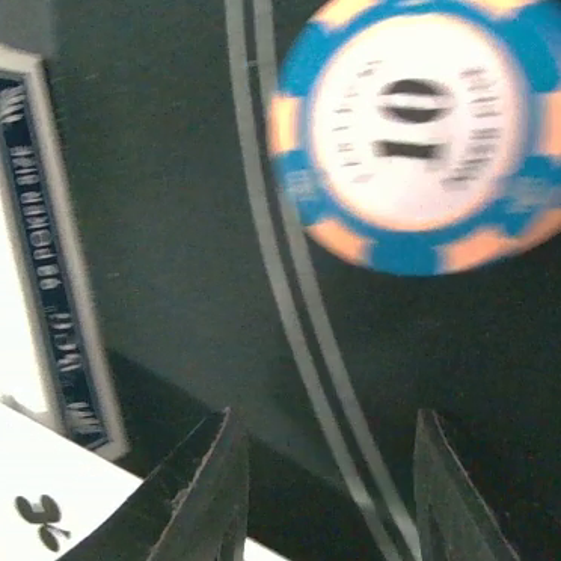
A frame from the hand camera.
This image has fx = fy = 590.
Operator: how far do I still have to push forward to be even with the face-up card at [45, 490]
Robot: roughly 0.008 metres
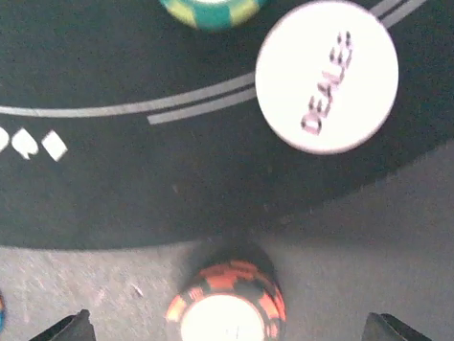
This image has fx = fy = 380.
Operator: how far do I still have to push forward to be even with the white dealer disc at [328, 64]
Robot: roughly 0.060 metres
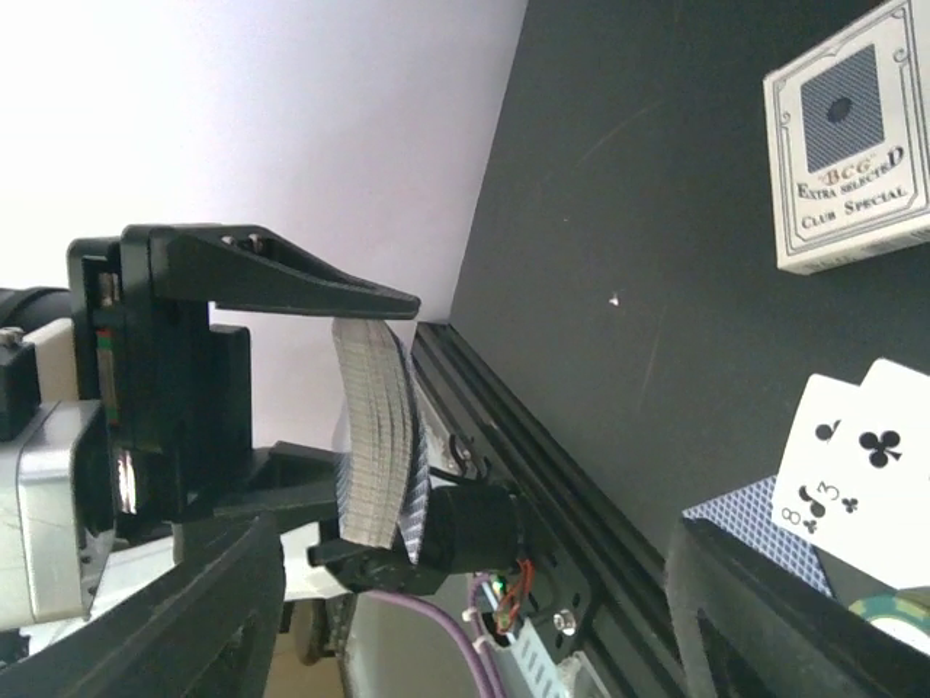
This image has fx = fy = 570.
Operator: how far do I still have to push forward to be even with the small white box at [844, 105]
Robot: roughly 0.169 metres
